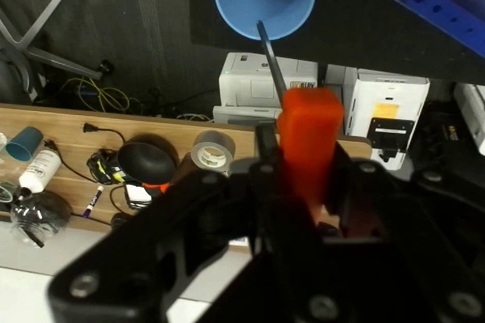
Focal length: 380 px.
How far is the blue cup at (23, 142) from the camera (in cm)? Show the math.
True span ≈ 10.2 cm
Edge pixels: (14, 158), (33, 128)
Span in the image = √((33 − 14)² + (158 − 128)²) = 36 px
Depth = focal length × true span ÷ span in the image = 380 × 10.2 ÷ 36 = 107.7 cm
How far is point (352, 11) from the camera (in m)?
0.455
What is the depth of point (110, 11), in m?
1.622
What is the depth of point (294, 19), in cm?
35.5
